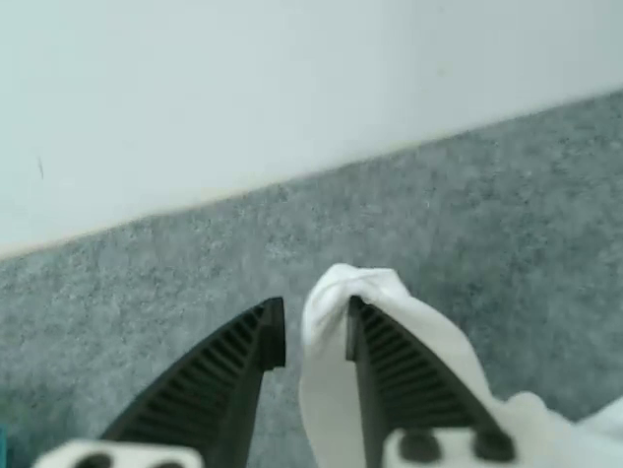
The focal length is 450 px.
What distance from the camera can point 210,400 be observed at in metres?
0.091

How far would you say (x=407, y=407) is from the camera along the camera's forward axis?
0.288ft

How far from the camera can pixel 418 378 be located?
96 mm

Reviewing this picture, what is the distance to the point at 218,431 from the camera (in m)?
0.084

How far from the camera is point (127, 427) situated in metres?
0.083

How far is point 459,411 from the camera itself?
0.283 feet

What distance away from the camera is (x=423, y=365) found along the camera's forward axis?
0.101 m
